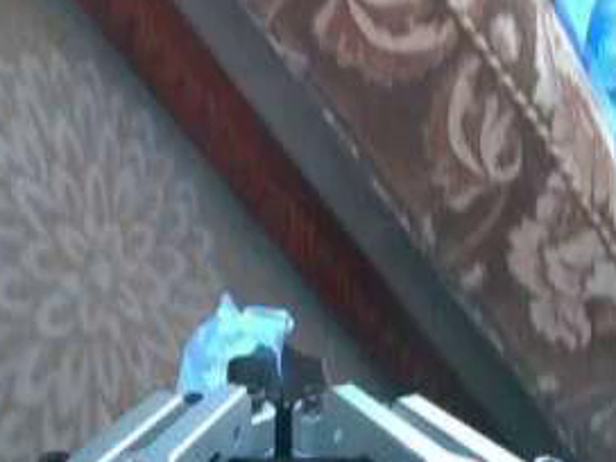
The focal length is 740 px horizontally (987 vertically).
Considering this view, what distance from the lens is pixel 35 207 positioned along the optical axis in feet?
2.544

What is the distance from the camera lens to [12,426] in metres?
0.681

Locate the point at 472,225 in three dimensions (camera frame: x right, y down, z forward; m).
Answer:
(0.185, -0.008, 0.867)

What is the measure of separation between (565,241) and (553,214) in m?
0.035

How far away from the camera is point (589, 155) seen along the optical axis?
88.8 cm

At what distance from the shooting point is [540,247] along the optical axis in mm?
893

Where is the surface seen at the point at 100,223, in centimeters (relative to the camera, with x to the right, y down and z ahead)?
(-24.4, -0.8, 85.2)

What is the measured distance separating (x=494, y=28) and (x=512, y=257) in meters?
0.221

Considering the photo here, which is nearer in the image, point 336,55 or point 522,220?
point 336,55

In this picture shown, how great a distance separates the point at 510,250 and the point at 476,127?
0.139 m

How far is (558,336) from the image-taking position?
3.156 ft

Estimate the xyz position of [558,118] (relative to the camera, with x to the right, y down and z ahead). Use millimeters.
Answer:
(276, -96, 843)

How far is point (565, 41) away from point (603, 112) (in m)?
0.101

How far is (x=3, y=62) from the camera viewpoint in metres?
0.794

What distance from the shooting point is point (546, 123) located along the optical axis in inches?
32.73

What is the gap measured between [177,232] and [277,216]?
5.18 inches

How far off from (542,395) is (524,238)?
20.6cm

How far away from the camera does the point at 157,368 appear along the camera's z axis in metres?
0.857

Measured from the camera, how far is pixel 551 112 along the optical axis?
2.743 feet
